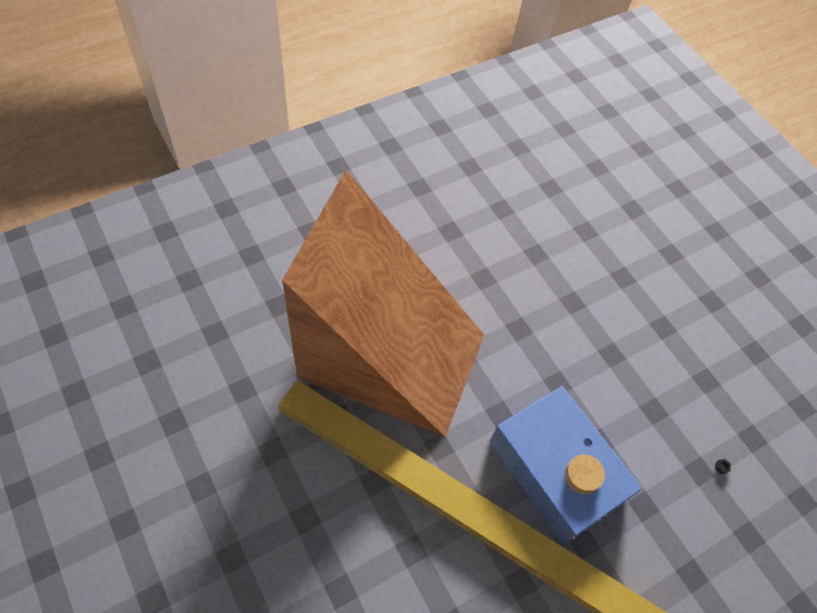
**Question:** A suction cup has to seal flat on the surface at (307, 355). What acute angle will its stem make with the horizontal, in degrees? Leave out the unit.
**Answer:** 0

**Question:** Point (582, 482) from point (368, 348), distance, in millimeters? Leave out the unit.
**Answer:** 167

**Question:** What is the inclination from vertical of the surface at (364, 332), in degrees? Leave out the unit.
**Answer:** 40

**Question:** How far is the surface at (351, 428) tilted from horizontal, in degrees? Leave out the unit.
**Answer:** 0

